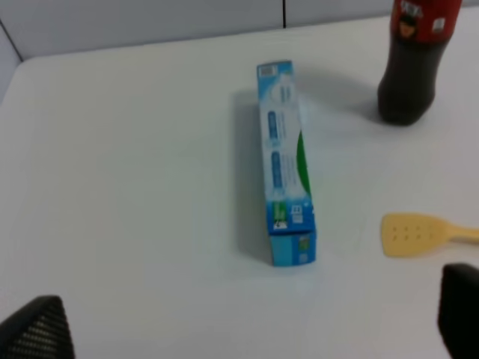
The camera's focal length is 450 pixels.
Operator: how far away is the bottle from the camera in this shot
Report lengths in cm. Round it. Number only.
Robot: 47
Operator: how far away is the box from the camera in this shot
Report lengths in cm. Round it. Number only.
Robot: 42
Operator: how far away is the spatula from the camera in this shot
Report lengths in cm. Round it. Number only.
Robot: 45
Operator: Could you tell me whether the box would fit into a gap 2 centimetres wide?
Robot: no
